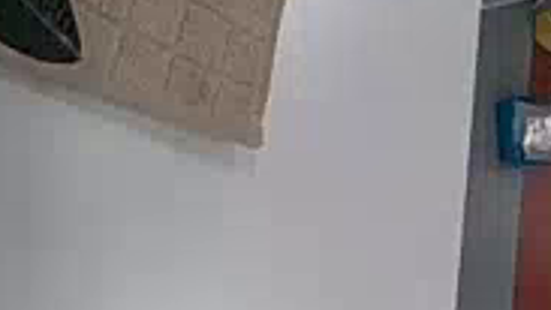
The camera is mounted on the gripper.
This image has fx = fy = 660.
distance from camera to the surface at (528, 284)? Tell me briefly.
The depth at the surface at (528, 284) is 2.166 metres.
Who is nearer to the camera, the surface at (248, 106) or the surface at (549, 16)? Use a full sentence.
When the surface at (248, 106) and the surface at (549, 16) are compared by distance to the camera, the closer is the surface at (248, 106).
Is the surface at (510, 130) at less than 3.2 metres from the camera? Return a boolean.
true
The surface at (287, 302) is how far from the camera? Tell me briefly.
The surface at (287, 302) sits 0.377 metres from the camera.
